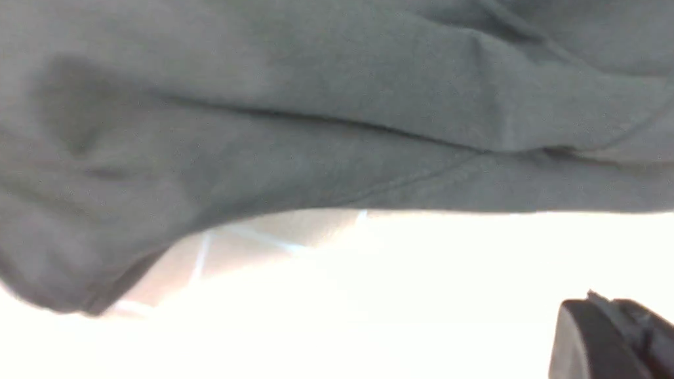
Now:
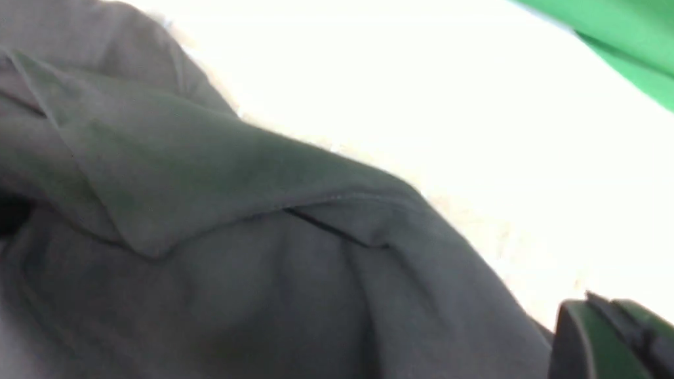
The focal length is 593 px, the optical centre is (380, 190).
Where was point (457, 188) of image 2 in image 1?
out of view
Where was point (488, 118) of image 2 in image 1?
out of view
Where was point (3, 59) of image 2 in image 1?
out of view
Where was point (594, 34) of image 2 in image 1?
out of view
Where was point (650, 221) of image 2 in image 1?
out of view
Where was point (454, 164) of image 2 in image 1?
out of view
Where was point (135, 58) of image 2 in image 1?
out of view
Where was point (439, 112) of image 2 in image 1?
out of view
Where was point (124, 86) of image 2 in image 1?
out of view
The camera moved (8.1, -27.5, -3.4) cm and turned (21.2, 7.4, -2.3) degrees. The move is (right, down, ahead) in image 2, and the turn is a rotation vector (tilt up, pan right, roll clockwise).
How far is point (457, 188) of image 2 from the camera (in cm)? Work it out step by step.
Match in image 1: out of view, so can't triangulate
Estimated depth ~ 28.0 cm
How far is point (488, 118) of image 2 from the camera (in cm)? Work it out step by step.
Match in image 1: out of view, so can't triangulate
Estimated depth ~ 28.6 cm
